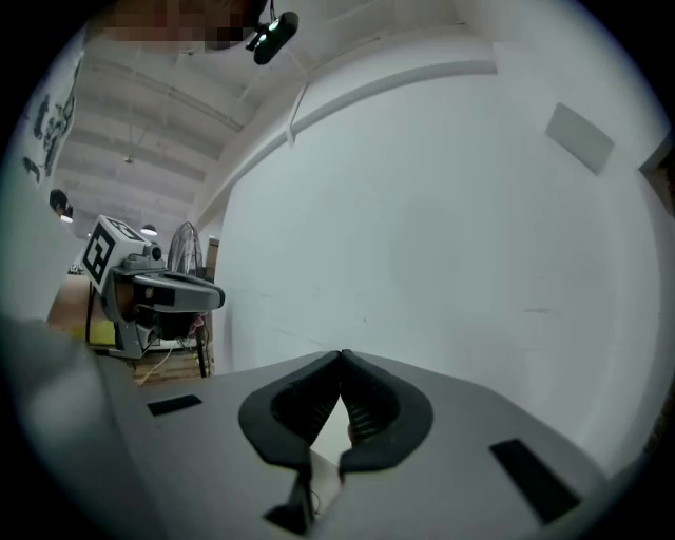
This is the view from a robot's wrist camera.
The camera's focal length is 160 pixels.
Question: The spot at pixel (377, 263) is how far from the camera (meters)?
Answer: 0.507 m

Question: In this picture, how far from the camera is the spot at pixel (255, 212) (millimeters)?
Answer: 1060 mm

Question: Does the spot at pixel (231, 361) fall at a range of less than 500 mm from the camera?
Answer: no

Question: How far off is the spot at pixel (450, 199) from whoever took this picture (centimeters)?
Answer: 40.4 cm

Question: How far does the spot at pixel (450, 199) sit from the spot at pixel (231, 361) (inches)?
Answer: 64.4 in

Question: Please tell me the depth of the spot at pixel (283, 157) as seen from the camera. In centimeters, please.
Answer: 100.6 cm

